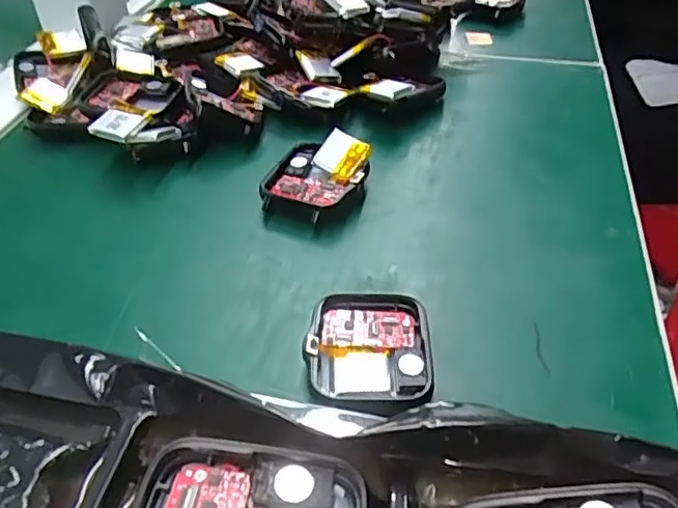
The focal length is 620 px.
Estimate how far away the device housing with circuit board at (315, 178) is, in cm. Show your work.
Endpoints: (258, 188), (366, 188)
Real size: about 4.6 cm
Size in the image = 366 - 258 = 108 px
Depth = focal length * real size / size in the image = 620 * 4.6 / 108 = 26.4 cm
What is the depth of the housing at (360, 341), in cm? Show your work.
Endpoints: (302, 347), (431, 347)
Real size: about 4.1 cm
Size in the image = 431 - 302 = 129 px
Depth = focal length * real size / size in the image = 620 * 4.1 / 129 = 19.7 cm
